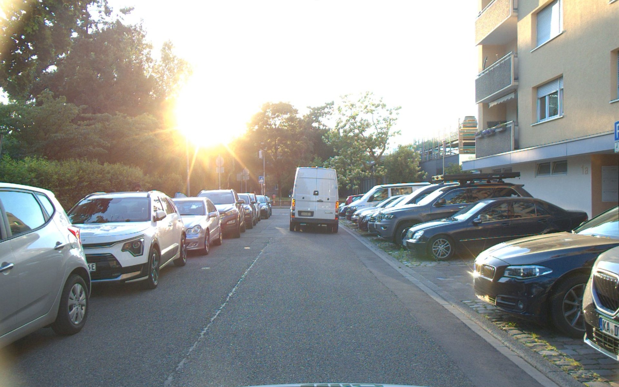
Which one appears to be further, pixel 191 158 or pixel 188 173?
pixel 191 158

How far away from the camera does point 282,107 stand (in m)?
79.7

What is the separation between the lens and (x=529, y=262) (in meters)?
5.89

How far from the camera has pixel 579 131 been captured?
17.0 meters

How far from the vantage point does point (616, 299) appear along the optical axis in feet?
13.7

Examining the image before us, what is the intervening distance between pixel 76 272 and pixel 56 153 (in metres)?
21.3

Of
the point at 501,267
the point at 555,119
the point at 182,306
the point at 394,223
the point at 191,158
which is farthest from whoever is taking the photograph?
the point at 191,158

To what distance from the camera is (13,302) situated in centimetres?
445

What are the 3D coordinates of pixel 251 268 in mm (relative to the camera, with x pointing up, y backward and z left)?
(-1513, -10612, 1290)

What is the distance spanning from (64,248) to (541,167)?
61.6 feet

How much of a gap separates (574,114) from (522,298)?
13.6 m

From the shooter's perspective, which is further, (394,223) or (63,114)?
(63,114)

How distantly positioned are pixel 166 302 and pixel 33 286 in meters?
2.58

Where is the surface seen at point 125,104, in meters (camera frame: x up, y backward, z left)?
(7.17, -45.55, 16.55)

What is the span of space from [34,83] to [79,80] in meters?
30.6

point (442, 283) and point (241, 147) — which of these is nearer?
point (442, 283)

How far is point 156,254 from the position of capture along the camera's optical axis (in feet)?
27.3

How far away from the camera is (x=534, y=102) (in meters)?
20.4

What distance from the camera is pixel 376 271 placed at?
10.8m

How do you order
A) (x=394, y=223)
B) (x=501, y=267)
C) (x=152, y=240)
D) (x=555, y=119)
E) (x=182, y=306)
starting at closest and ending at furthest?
(x=501, y=267) < (x=182, y=306) < (x=152, y=240) < (x=394, y=223) < (x=555, y=119)

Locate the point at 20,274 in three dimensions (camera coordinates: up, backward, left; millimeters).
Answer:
(-704, -4544, 2570)

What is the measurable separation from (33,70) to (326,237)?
10.6m

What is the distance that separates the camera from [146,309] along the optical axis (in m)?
6.80
